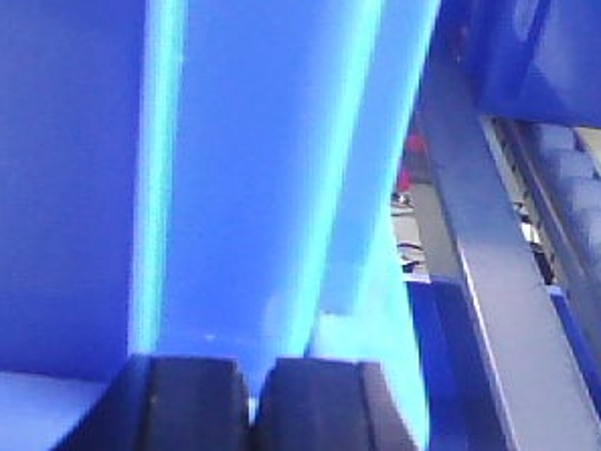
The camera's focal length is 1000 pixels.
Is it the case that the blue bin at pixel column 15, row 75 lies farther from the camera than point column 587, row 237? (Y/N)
N
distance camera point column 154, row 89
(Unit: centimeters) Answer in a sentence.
In this image, the depth of point column 154, row 89 is roughly 11.9 centimeters.
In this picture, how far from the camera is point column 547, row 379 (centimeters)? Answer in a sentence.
In this image, the depth of point column 547, row 379 is roughly 40.8 centimeters.
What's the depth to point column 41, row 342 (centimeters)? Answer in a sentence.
Point column 41, row 342 lies at roughly 14.2 centimeters from the camera.
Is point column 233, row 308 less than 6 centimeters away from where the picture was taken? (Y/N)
N
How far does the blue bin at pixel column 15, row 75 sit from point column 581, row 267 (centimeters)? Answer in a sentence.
Going straight from point column 581, row 267 to the blue bin at pixel column 15, row 75 covers 46.7 centimeters.
